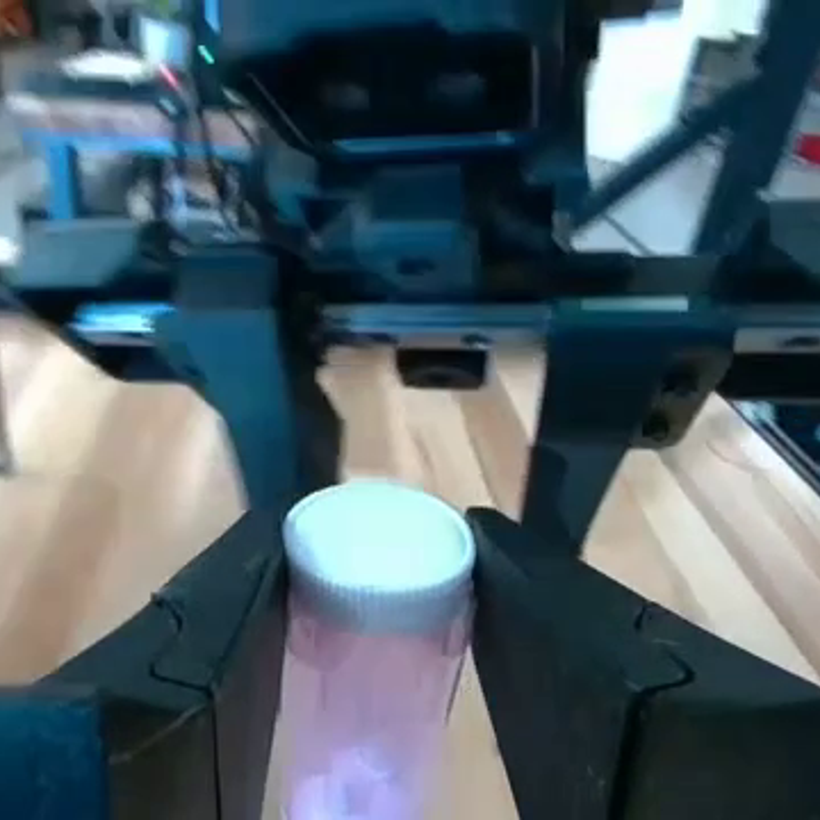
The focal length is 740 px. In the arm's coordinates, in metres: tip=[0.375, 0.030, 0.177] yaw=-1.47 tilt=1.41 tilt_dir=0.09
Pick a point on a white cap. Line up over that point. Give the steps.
White cap: at (379, 554)
Going straight down, the gripper lands at: (387, 544)
Offset right in the image ≈ -0.003 m
Offset up in the image ≈ -0.011 m
Image right, in the arm's axes = (cos(yaw), sin(yaw)) = (cos(-1.47), sin(-1.47)) = (0.101, -0.995)
Image up, in the arm's axes = (-sin(yaw), cos(yaw)) = (0.995, 0.101)
Move = offset right × image right + offset up × image up = -0.003 × (0.101, -0.995) + (-0.011) × (0.995, 0.101) = (-0.011, 0.002) m
Target = tip + move = (0.375, 0.030) + (-0.011, 0.002) = (0.364, 0.032) m
Distance to move = √((-0.011)² + 0.002²) = 0.011 m
Lined up to begin with (within 0.02 m)? 0.011 < 0.02, so yes
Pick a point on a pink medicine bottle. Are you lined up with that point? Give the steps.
Pink medicine bottle: at (370, 661)
Going straight down, the gripper lands at: (387, 544)
Offset right in the image ≈ -0.003 m
Offset up in the image ≈ -0.018 m
Image right, in the arm's axes = (cos(yaw), sin(yaw)) = (cos(-1.47), sin(-1.47)) = (0.101, -0.995)
Image up, in the arm's axes = (-sin(yaw), cos(yaw)) = (0.995, 0.101)
Move = offset right × image right + offset up × image up = -0.003 × (0.101, -0.995) + (-0.018) × (0.995, 0.101) = (-0.018, 0.001) m
Target = tip + move = (0.375, 0.030) + (-0.018, 0.001) = (0.357, 0.031) m
Distance to move = √((-0.018)² + 0.001²) = 0.018 m
Lined up (within 0.02 m)? 0.018 < 0.02, so yes
